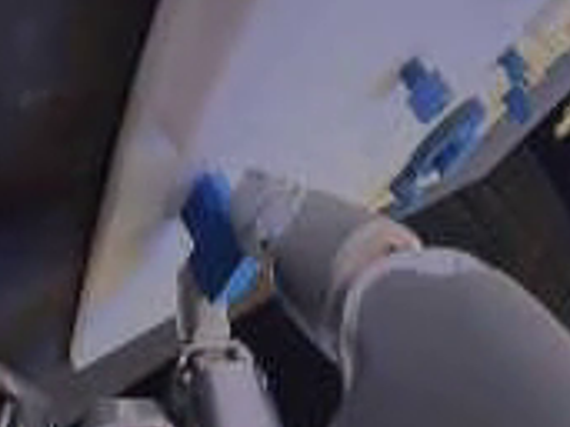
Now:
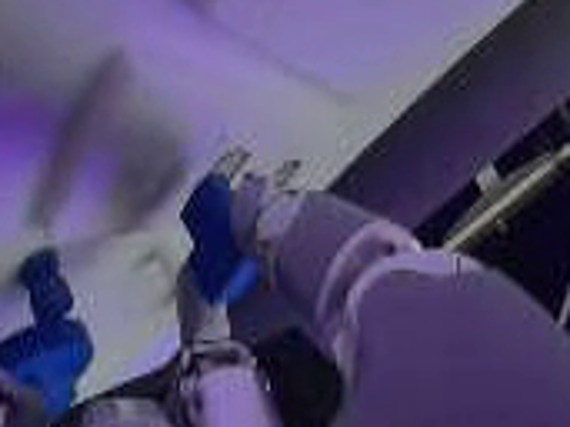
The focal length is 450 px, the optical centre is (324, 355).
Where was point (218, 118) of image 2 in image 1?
out of view
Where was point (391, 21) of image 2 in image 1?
out of view
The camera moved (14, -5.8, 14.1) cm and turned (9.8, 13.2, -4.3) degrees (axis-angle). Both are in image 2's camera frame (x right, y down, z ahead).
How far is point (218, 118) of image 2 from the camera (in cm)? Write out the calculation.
Same point in image 1: out of view, so can't triangulate
Depth ~ 12.3 cm
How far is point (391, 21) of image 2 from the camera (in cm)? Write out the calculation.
Same point in image 1: out of view, so can't triangulate
Depth ~ 13.4 cm
